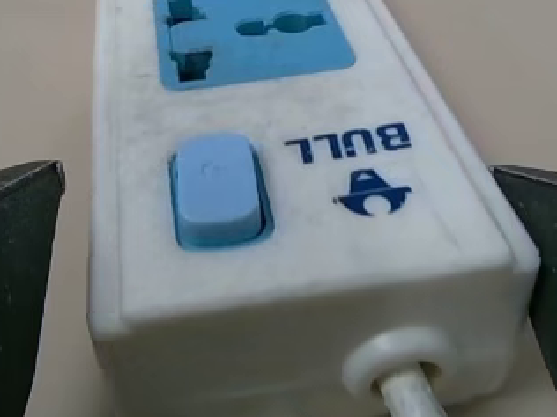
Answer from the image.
[request] Should I advise someone starting from the power strip near x=307, y=238 to search to the left in the image for the blue switch near x=217, y=182?
[A] no
[B] yes
[reply] [B] yes
[request] From the camera's view, which way should the blue switch near x=217, y=182 not be slid if it is meant to get closer to the power strip near x=307, y=238 sideways: left or right?
[A] left
[B] right
[reply] [A] left
[request] If a robot planned a grasp for the blue switch near x=217, y=182 assuming it was the size of the power strip near x=307, y=238, would it overestimate or underestimate the object's width?
[A] overestimate
[B] underestimate
[reply] [A] overestimate
[request] With only a small cloth at hand, which would be harder to cover completely, the blue switch near x=217, y=182 or the power strip near x=307, y=238?
[A] the power strip
[B] the blue switch
[reply] [A] the power strip
